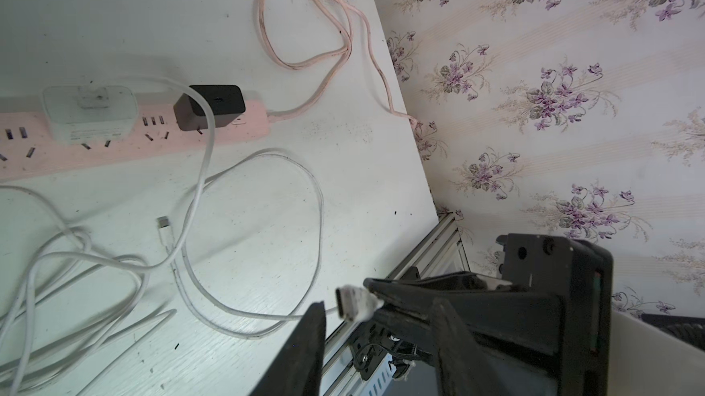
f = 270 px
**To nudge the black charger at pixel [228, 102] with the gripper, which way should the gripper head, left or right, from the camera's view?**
left

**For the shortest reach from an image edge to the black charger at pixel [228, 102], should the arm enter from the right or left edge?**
left

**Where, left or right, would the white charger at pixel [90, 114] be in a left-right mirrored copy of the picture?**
right

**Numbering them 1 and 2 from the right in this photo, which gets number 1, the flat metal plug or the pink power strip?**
the flat metal plug

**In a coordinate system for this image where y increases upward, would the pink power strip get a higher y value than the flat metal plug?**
yes

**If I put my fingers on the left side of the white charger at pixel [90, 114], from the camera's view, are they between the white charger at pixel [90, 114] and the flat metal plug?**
no

